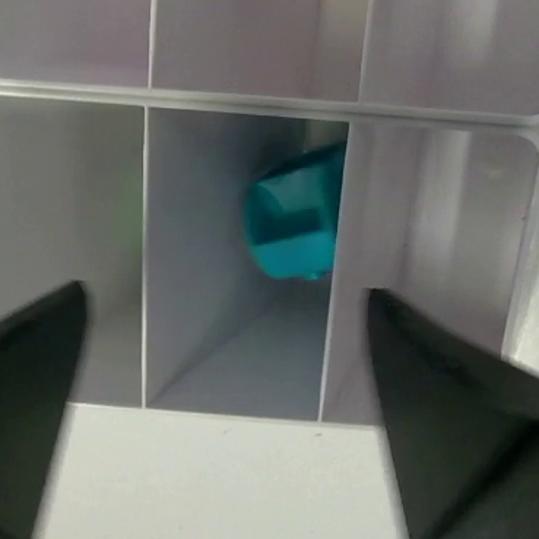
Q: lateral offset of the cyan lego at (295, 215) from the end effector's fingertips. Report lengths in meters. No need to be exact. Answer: That's 0.02 meters right.
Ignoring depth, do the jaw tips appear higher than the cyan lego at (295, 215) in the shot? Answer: No.
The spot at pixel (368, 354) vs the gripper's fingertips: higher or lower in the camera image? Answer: The spot at pixel (368, 354) is lower in the camera image.
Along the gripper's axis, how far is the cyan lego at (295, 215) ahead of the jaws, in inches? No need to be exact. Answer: 2 inches from the fingertips.
